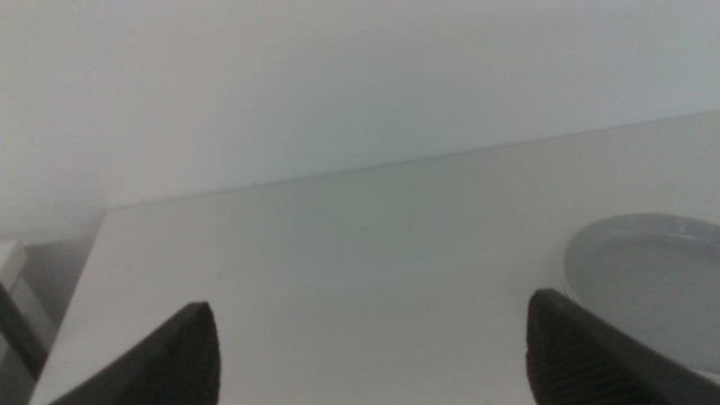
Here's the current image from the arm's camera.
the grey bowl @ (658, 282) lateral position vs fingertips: 259 mm right
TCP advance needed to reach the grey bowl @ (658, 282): 294 mm
